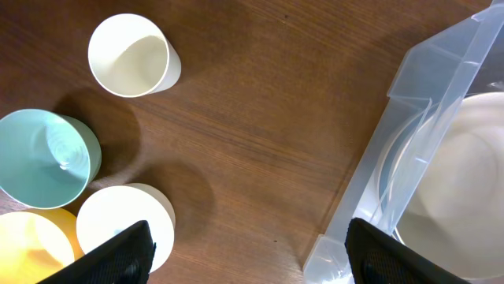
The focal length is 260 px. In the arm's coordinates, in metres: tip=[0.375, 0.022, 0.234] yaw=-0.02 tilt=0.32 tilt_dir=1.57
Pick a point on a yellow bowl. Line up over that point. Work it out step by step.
Yellow bowl: pixel (39, 244)
Going straight down, the gripper lands at: (253, 143)
Offset right in the picture: about -0.302 m
Offset up in the picture: about -0.148 m
Picture right, in the arm's axes = (cos(yaw), sin(yaw)) = (cos(-0.02), sin(-0.02)) = (1.000, -0.020)
Picture up, in the arm's axes = (-sin(yaw), cos(yaw)) = (0.020, 1.000)
Move = offset right * picture right + offset up * picture up = -0.302 * (1.000, -0.020) + (-0.148) * (0.020, 1.000) = (-0.305, -0.142) m
Goal = tip + move = (0.375, 0.022) + (-0.305, -0.142) = (0.070, -0.120) m
Distance to move = sqrt((-0.305)^2 + (-0.142)^2) = 0.336 m
Lined up before moving (within 0.02 m)? 0.336 >= 0.02, so no
